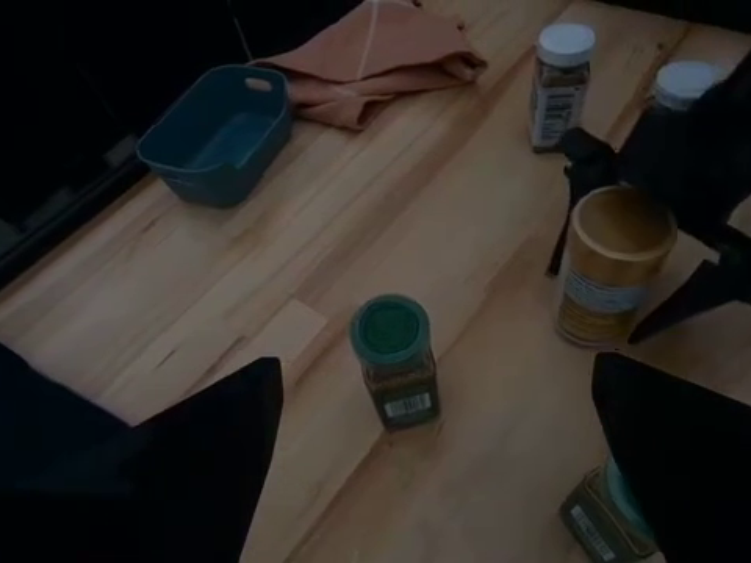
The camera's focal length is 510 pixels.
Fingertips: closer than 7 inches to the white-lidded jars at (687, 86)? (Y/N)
N
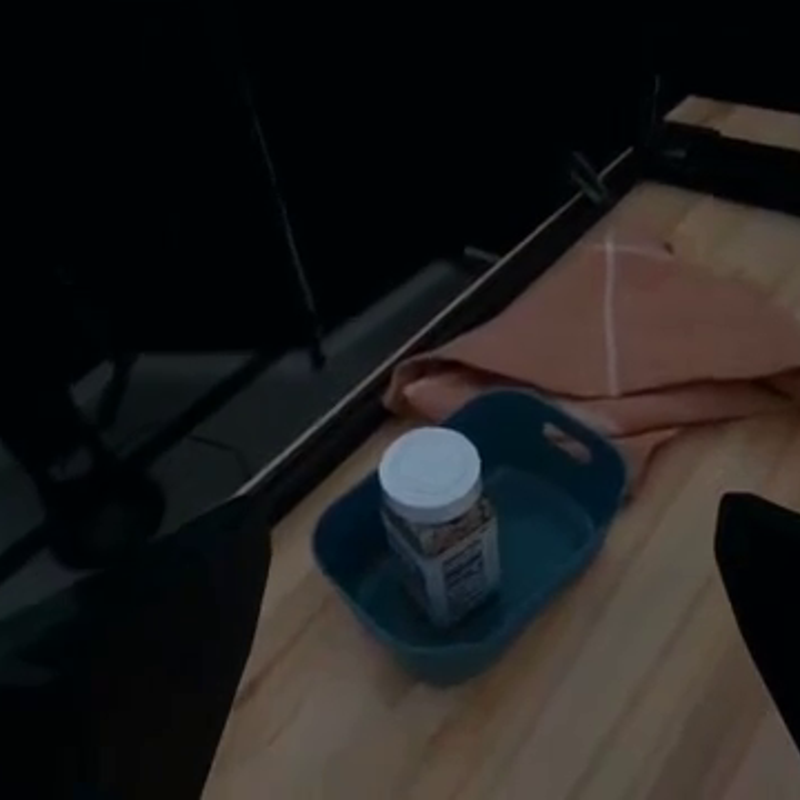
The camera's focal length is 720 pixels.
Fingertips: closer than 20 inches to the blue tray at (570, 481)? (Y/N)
Y
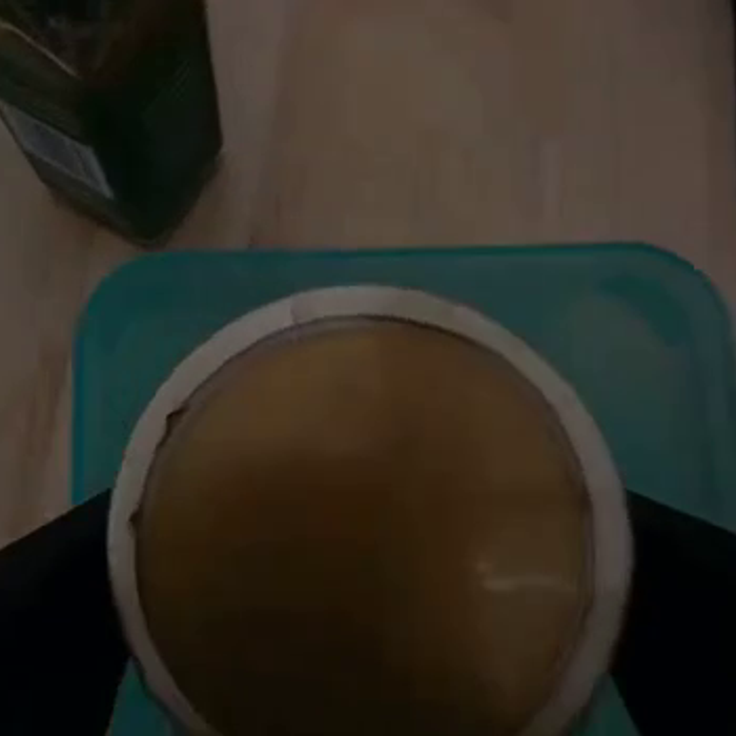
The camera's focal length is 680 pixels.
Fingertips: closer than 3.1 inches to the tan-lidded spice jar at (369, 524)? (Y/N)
Y
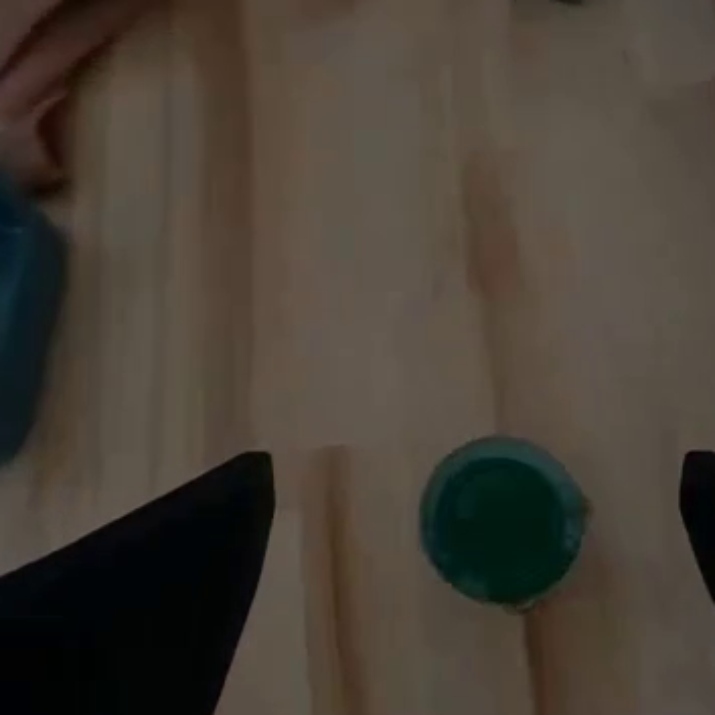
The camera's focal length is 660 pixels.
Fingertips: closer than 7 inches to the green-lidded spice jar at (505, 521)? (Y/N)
Y
